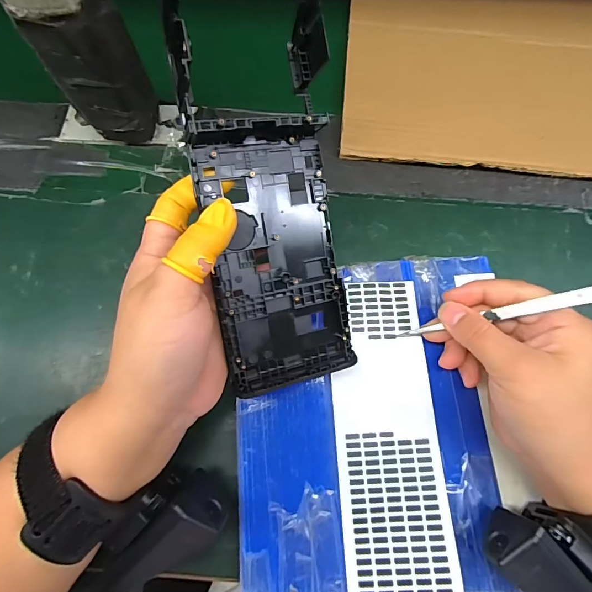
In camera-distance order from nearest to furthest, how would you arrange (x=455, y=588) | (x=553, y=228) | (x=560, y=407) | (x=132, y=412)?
(x=132, y=412), (x=560, y=407), (x=455, y=588), (x=553, y=228)

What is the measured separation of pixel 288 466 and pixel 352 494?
0.137ft

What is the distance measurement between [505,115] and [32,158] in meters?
0.410

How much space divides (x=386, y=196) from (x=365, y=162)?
0.035 meters

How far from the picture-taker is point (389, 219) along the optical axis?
0.992 feet

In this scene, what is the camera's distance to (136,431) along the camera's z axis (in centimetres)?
17.1

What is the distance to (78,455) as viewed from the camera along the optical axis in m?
0.178

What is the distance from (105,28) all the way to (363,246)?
0.751ft

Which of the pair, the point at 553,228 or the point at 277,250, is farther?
the point at 553,228

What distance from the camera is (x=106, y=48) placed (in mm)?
234

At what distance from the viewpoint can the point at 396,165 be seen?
0.313m

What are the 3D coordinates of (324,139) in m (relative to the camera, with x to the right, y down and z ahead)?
(0.025, -0.134, 0.317)

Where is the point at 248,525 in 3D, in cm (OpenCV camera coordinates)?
(-2.9, 13.8, 24.3)

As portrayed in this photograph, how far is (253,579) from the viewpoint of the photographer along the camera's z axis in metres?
0.236

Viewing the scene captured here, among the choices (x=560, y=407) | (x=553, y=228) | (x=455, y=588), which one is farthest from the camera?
(x=553, y=228)

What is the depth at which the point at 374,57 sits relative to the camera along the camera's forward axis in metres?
0.342

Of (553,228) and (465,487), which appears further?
(553,228)

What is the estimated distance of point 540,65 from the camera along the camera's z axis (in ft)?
1.123

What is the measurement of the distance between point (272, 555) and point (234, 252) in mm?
181

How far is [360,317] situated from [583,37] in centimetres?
36.1

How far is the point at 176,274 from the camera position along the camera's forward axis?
168mm

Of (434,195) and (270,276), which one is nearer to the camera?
(270,276)

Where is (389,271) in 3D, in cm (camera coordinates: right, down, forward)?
(6.9, -1.9, 28.1)
